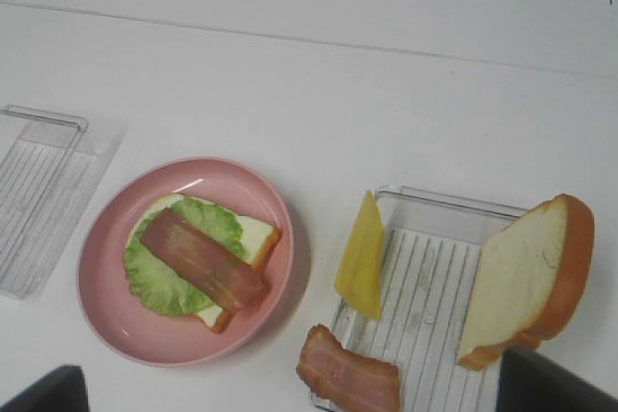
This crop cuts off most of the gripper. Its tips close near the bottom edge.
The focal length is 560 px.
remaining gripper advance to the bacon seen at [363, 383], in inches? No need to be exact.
11
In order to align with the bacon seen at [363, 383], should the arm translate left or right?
right
